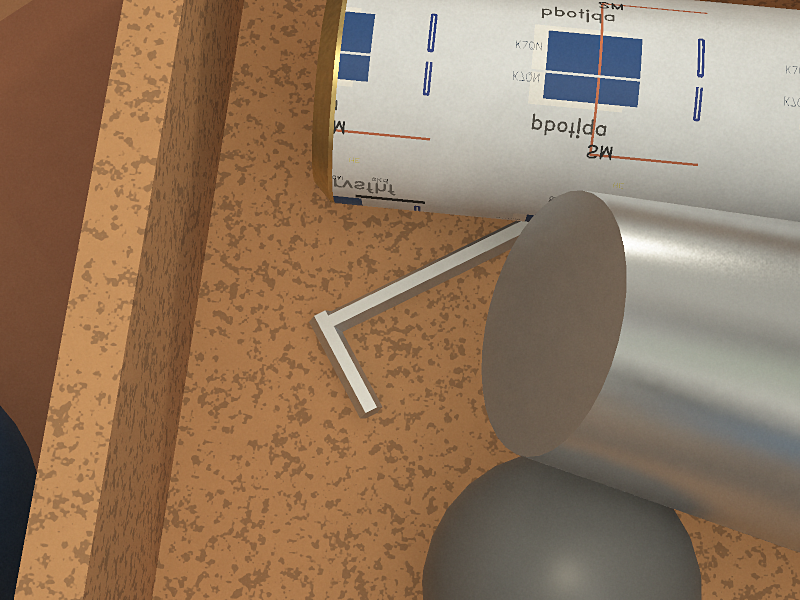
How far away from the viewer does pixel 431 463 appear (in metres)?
0.351

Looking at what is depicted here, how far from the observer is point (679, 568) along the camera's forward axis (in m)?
0.296

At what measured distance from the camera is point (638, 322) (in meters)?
0.259

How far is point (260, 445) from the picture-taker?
1.154 feet

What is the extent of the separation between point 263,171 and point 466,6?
0.240ft

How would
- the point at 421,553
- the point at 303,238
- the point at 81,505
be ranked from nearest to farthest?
the point at 81,505
the point at 421,553
the point at 303,238

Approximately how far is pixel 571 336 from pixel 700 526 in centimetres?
9.4

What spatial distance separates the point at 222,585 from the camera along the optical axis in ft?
1.120

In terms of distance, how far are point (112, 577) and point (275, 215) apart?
0.110 m

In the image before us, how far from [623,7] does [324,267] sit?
0.094m

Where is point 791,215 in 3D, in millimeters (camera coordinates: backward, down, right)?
(-330, -18, 85)

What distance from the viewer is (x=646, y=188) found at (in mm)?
328

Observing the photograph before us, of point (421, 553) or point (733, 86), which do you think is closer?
point (733, 86)

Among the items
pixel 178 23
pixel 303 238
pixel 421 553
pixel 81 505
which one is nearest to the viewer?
pixel 81 505

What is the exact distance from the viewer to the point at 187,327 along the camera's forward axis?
35.2 cm

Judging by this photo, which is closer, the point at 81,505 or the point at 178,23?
the point at 81,505

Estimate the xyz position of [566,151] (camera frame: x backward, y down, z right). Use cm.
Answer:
(-32.5, -3.2, 3.5)

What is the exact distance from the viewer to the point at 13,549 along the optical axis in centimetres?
32.9

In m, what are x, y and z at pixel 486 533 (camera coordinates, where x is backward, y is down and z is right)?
(-0.295, 0.045, 0.017)

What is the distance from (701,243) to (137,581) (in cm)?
13.8

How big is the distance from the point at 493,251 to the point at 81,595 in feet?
0.453

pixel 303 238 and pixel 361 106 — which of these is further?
pixel 303 238

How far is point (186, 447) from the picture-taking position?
0.352 metres
